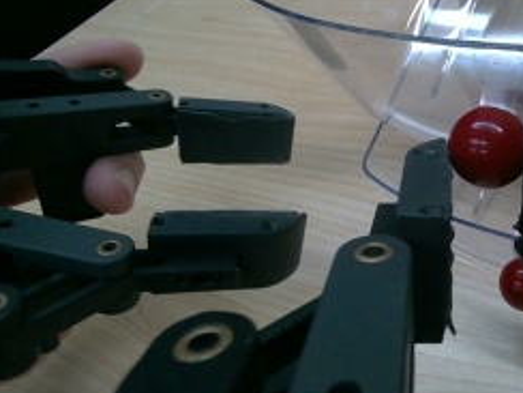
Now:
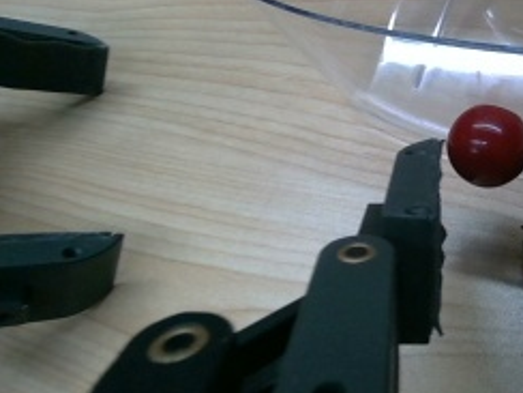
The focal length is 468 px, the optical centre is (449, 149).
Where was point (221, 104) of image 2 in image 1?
[336, 210]
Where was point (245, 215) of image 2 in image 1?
hidden
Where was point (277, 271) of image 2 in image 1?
hidden
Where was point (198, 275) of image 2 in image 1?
hidden
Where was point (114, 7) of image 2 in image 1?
hidden
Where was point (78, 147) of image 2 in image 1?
hidden
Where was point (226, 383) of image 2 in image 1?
on the gripper
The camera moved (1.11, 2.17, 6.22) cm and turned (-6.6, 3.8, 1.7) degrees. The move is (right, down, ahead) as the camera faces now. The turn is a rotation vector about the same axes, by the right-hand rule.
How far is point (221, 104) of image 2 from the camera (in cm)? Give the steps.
Same point in image 1: (336, 210)
Lens distortion: small
With the camera's turn undone = (336, 210) rotated by (6.6, -3.8, -1.7) degrees = (305, 160)
Disparity in x = 305 - 221 = 84 px
Pixels from centre = 305 - 449 = -144 px
Depth = (focal length × move right - pixels from centre × move ahead) / disparity = (468 × 1.11 - (-144) × 6.22) / 84 = (519.48 - (-895.68)) / 84 = 1415.16 / 84 = 16.8 cm
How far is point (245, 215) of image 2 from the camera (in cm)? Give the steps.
Same point in image 1: hidden, so can't triangulate
Depth ≈ 13.6 cm
